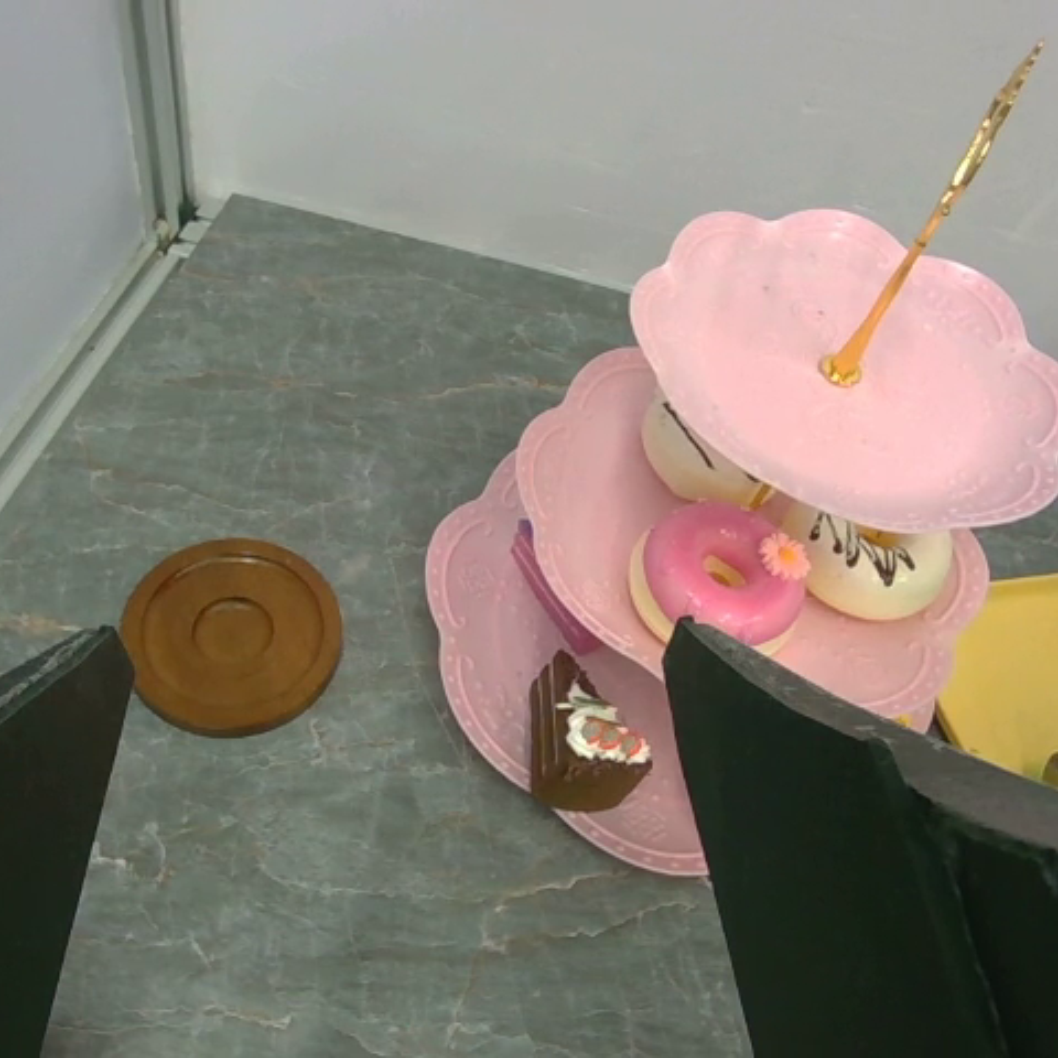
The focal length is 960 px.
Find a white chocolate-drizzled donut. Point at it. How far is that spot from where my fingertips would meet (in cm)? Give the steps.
Where the fingertips would meet: pixel (396, 651), depth: about 14.9 cm
White chocolate-drizzled donut: pixel (876, 571), depth: about 37.8 cm
Ahead = object depth - fingertip depth = 37.8 - 14.9 = 22.9 cm
Right of the fingertips: about 18.9 cm
Down from the fingertips: about -0.2 cm
Total distance = sqrt(ahead^2 + right^2 + down^2) = sqrt(22.9^2 + 18.9^2 + (-0.2)^2) = 29.7 cm
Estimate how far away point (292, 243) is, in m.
0.681
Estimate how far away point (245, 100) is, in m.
0.659
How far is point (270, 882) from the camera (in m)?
0.413
